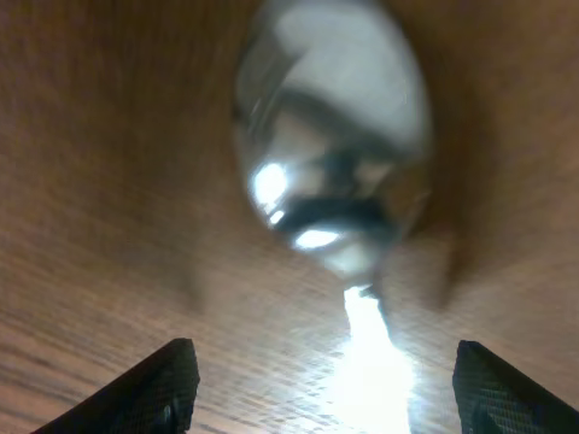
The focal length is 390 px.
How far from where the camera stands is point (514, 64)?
0.094 m

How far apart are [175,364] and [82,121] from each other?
2.57 inches

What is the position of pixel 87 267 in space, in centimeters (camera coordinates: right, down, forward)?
(-5.6, 1.4, 11.3)

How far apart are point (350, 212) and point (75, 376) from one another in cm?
9.5

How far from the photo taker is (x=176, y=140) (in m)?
0.103

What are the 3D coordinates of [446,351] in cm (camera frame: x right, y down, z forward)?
(4.6, 3.9, 11.1)

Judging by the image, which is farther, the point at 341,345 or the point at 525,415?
the point at 341,345

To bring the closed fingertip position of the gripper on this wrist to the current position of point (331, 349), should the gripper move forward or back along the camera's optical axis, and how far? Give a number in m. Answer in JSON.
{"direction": "forward", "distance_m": 0.019}

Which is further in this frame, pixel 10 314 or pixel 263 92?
pixel 10 314

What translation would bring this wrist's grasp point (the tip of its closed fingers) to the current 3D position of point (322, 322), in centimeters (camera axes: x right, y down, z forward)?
(0.2, -0.4, 1.7)

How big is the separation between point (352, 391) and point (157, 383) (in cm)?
6.2

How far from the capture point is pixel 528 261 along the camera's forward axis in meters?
0.104

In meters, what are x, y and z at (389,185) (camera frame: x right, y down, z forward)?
(0.025, -0.008, 0.095)

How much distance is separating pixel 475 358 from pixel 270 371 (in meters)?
0.060

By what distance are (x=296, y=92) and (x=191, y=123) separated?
29mm

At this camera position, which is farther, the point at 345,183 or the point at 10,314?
the point at 10,314

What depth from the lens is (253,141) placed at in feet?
0.316

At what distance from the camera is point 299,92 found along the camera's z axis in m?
0.091

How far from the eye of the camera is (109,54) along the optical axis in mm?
100

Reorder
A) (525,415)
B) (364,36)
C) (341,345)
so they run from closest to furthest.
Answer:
(525,415) < (364,36) < (341,345)

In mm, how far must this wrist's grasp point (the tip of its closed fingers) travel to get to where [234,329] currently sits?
30

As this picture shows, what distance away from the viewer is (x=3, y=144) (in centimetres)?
10.7

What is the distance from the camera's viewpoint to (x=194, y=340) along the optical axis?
115 mm

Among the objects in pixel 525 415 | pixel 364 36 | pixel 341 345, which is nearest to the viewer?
pixel 525 415

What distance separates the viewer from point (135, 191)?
0.350ft

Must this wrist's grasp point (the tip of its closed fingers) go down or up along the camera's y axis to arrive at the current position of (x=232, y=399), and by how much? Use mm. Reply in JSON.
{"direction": "down", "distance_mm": 20}
